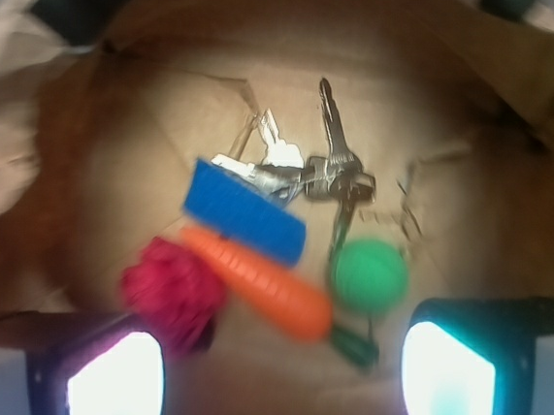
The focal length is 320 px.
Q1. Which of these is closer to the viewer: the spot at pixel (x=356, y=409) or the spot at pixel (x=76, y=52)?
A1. The spot at pixel (x=76, y=52).

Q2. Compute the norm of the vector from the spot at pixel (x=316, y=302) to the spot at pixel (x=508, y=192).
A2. 0.127 m.

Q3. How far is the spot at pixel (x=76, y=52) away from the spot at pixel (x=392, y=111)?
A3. 0.162 m.

